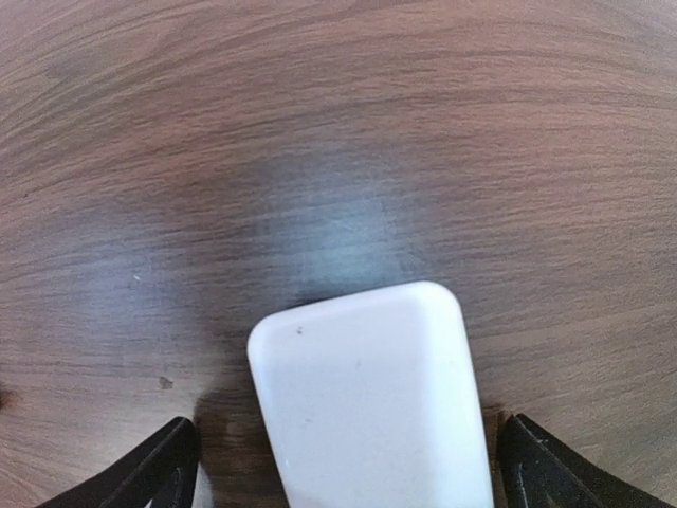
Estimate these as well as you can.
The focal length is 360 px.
Operator: Find the distance between the table at (317, 127) and the camera. Use cm. Leave out the unit.
Robot: 10.9
Operator: whether the remote at (370, 407) is farther from the viewer than the point at (554, 74)
(yes/no)
Robot: No.
Operator: The table at (317, 127) to the remote at (370, 407), how far in cm? Leave out the unit.
Robot: 8.3
Operator: Is the point at (627, 433) at less than 4 centimeters from the camera? (yes/no)
Robot: No.
